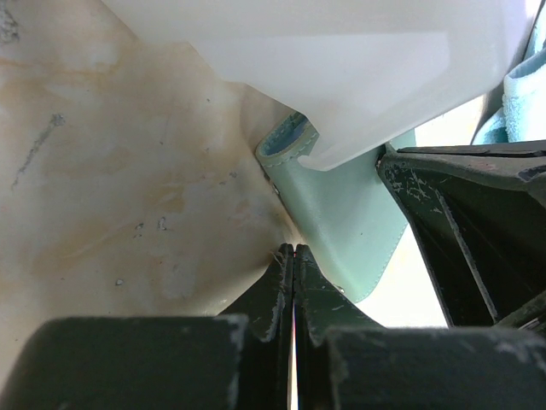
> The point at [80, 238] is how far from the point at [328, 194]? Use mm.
The estimated distance from the point at [80, 238] to the point at [328, 194] is 86 millimetres.
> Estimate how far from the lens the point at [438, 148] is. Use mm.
The point at [438, 148] is at a depth of 138 millimetres.
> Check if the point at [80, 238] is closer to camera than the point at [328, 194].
Yes
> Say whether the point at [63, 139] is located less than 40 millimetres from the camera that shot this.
No
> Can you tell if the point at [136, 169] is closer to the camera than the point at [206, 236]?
Yes
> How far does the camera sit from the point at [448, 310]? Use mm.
The point at [448, 310] lies at roughly 123 millimetres from the camera.
